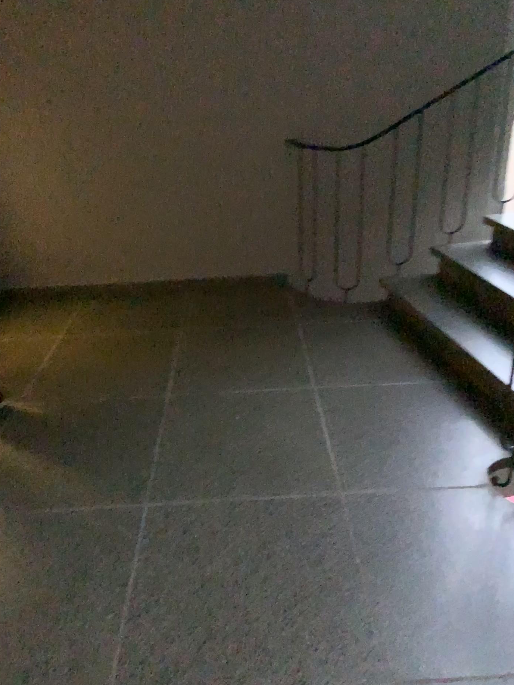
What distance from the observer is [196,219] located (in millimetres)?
3749

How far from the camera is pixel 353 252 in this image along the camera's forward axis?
12.8 feet

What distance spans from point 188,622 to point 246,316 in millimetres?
2109

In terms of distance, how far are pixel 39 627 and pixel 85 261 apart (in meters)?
2.65

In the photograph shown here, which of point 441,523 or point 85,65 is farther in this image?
point 85,65

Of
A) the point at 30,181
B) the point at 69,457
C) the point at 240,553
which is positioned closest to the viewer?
the point at 240,553

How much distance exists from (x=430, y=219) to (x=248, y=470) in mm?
2392

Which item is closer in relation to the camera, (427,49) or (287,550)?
(287,550)

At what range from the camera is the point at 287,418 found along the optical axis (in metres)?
2.50

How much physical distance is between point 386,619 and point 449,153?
2.96 metres

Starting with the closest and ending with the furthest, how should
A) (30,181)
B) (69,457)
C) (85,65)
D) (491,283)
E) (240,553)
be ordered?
(240,553) → (69,457) → (491,283) → (85,65) → (30,181)

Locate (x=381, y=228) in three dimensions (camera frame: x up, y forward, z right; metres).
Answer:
(0.75, 3.84, 0.82)

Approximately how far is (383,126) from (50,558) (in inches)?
119

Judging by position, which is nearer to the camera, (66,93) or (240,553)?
(240,553)

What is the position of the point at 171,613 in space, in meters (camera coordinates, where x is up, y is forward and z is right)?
(-0.75, 1.61, -0.24)

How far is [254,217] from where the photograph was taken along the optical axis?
377 cm

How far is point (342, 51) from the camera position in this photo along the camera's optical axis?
133 inches

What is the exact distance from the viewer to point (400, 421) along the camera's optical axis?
8.00 feet

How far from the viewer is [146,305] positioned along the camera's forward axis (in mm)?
3710

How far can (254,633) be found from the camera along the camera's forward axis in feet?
5.09

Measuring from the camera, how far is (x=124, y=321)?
3.48m

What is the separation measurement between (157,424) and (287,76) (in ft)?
7.23

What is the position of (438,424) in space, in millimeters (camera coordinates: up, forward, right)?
(-334, 2409, 747)
